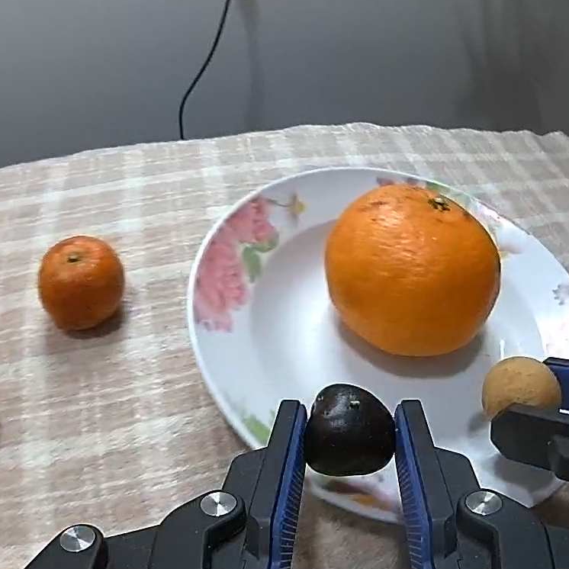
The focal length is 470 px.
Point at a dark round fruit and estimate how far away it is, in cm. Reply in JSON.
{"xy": [349, 432], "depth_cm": 10.7}
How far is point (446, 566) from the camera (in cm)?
6.7
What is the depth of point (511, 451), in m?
0.131
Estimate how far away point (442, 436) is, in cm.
17.5
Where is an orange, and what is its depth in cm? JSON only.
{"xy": [413, 267], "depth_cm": 16.2}
